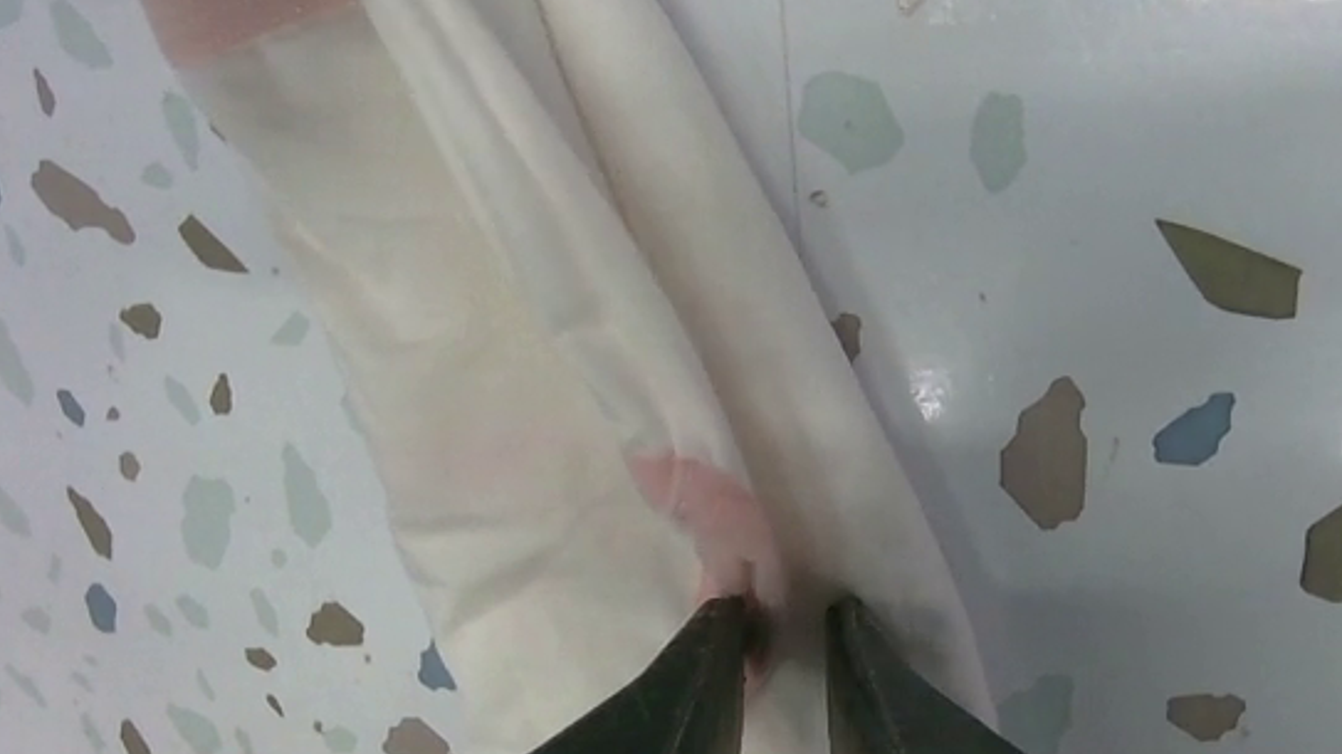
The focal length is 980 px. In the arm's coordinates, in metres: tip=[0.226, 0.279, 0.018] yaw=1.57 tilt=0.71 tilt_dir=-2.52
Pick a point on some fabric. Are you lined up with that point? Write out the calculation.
Fabric: at (614, 414)
Spot straight below the gripper: (786, 617)
Error right in the image ≈ -0.028 m
Error up in the image ≈ 0.030 m
Image right, in the arm's axes = (cos(yaw), sin(yaw)) = (cos(1.57), sin(1.57)) = (0.001, 1.000)
Image up, in the arm's axes = (-sin(yaw), cos(yaw)) = (-1.000, 0.001)
Move = error right × image right + error up × image up = -0.028 × (0.001, 1.000) + 0.030 × (-1.000, 0.001) = (-0.030, -0.028) m
Goal = tip + move = (0.226, 0.279) + (-0.030, -0.028) = (0.196, 0.251) m
Length of the move = √((-0.030)² + (-0.028)²) = 0.041 m
Lined up (within 0.02 m)? 0.041 ≥ 0.02, so no
